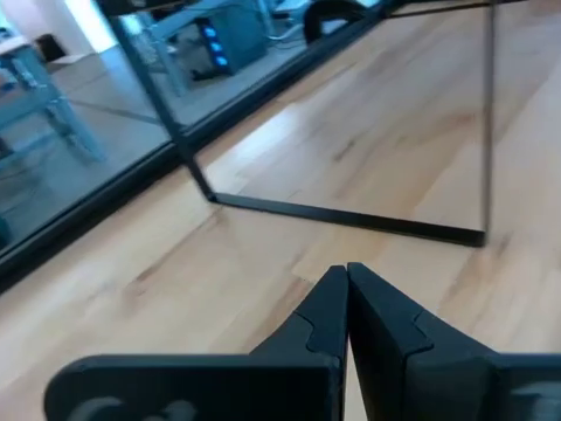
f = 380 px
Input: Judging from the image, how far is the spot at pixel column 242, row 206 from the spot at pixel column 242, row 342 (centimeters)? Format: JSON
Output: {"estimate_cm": 11.3}
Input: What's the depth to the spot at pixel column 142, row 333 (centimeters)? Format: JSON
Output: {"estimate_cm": 21.8}
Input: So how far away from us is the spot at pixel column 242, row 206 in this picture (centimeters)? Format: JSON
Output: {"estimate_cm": 28.1}
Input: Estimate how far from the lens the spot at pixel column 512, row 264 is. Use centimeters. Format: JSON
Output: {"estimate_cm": 17.4}
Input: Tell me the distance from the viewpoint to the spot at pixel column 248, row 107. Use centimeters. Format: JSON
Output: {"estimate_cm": 41.0}
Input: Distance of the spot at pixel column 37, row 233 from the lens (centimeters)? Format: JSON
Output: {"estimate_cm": 31.2}
